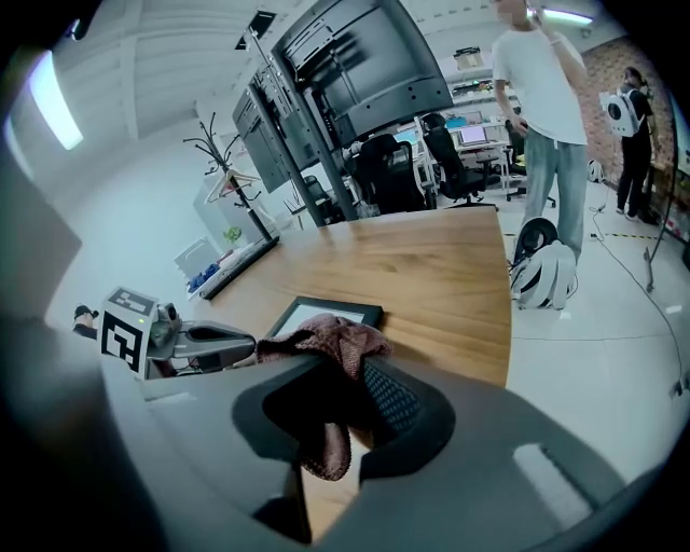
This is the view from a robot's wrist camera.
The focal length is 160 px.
what depth is the spot at x=262, y=272 at
Roughly 49.2 cm from the viewpoint.

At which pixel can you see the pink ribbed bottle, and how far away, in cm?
I don't see the pink ribbed bottle anywhere in the frame.

Give the pixel coordinates of the cloth.
x=322, y=339

Can you measure the spot at x=469, y=218 to the spot at x=218, y=330?
About 46.4 cm, straight-line.

